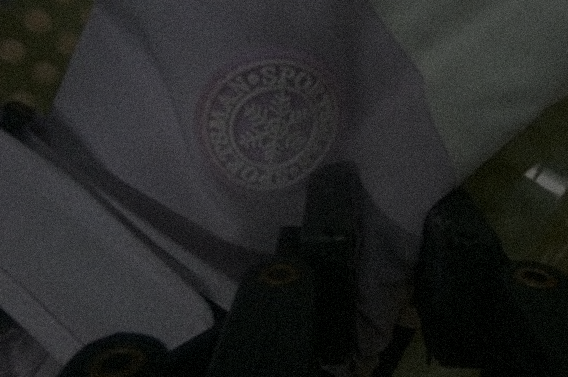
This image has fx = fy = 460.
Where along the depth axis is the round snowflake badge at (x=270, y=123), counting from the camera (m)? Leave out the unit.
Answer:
0.088
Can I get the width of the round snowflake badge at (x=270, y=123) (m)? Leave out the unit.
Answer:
0.026
